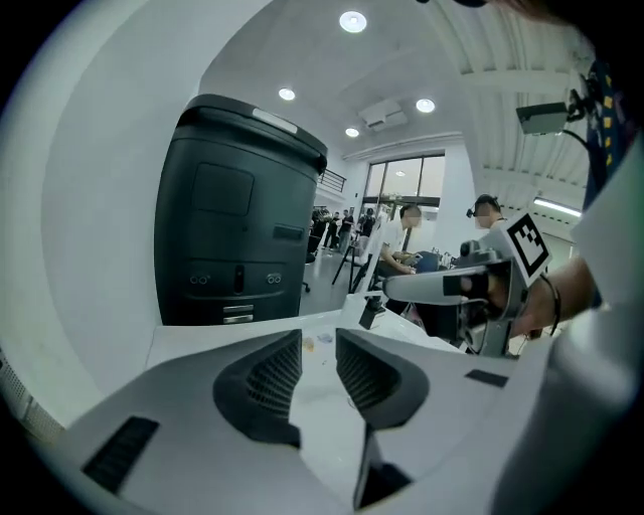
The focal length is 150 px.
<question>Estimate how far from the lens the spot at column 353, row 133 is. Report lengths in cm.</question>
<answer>Maybe 464.3 centimetres.</answer>
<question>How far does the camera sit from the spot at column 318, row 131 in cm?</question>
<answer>About 481.1 centimetres from the camera.</answer>
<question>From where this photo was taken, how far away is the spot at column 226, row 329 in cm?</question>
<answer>Roughly 27.0 centimetres.</answer>
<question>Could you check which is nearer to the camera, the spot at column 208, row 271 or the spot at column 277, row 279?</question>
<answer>The spot at column 208, row 271, I think.</answer>
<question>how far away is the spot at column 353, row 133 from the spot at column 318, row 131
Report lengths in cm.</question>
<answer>Roughly 133.2 centimetres.</answer>
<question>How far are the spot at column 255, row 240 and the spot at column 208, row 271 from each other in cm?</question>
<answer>Looks like 15.7 centimetres.</answer>
